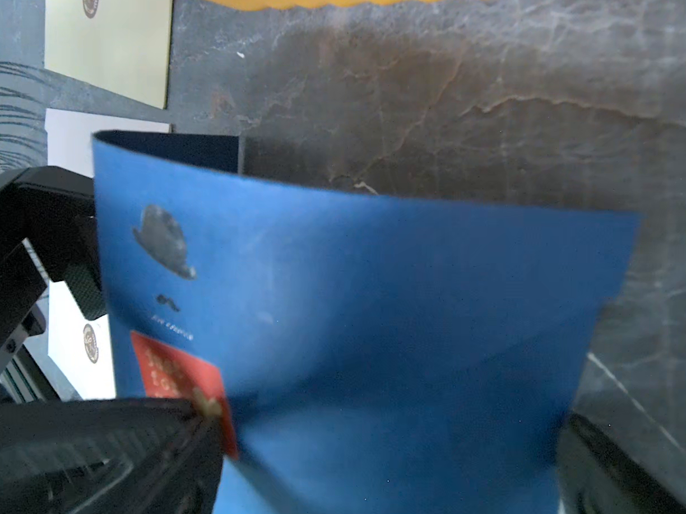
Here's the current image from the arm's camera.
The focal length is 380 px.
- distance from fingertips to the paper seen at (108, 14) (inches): 12
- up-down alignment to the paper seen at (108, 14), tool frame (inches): 4 up
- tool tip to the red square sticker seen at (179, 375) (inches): 2
